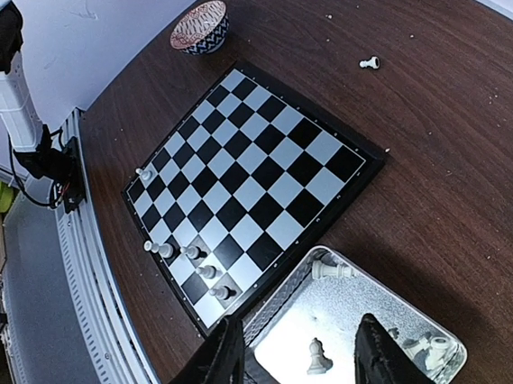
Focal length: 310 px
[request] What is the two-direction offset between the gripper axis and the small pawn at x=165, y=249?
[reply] left by 6.4 in / down by 5.9 in
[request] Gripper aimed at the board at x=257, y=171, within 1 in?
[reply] no
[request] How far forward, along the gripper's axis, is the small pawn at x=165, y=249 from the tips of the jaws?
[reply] 8.6 in
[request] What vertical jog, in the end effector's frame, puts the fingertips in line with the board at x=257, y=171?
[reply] down by 2.5 in
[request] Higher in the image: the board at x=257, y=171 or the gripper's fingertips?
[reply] the board at x=257, y=171
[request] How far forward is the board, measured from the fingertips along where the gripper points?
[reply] 10.3 in
